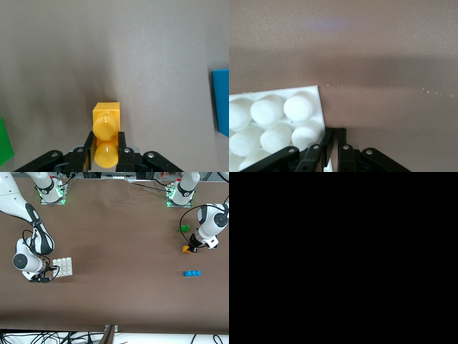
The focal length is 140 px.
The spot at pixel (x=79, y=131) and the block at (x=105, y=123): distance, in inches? about 3.5in
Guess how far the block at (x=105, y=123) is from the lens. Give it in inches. about 5.3in
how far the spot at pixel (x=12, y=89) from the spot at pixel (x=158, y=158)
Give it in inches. about 8.4in
